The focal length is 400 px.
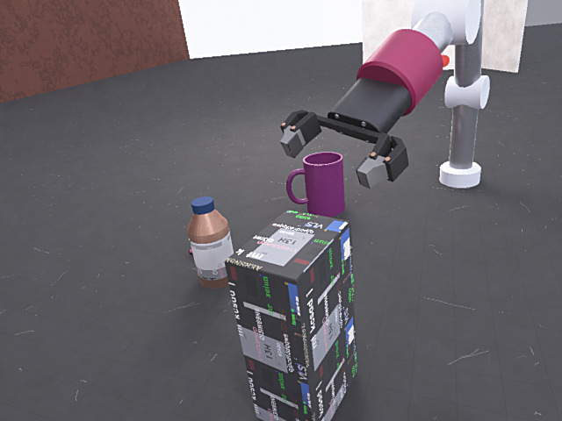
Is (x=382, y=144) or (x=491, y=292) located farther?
(x=491, y=292)

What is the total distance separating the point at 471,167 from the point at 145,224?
0.645 m

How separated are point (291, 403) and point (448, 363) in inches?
6.99

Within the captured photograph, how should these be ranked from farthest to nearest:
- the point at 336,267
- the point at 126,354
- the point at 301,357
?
the point at 126,354, the point at 336,267, the point at 301,357

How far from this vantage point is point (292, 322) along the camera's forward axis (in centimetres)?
28.5

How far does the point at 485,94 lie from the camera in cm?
70.4

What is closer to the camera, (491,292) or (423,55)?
(423,55)

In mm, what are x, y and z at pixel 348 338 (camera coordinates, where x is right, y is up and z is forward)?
(63, -119, 369)

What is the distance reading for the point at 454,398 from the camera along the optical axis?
0.368 m

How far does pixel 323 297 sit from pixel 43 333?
1.360 feet

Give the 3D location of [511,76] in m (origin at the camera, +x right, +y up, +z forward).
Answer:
(0.990, 0.575, 1.704)

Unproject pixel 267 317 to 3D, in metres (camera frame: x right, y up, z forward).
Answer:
(-0.010, -0.081, 0.299)

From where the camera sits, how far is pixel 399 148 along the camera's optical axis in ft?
1.162

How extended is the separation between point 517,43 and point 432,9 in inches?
63.84

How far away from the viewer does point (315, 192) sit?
2.328 feet

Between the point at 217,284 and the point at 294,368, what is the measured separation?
0.900 feet

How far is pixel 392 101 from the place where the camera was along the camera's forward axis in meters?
0.393

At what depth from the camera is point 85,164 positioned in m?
1.222

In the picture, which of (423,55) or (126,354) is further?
(126,354)

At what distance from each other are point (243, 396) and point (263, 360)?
97mm

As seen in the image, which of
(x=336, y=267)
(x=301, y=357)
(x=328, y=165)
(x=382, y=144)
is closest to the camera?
(x=301, y=357)

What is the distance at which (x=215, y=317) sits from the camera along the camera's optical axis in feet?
1.673

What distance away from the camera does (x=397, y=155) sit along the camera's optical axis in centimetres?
35.1
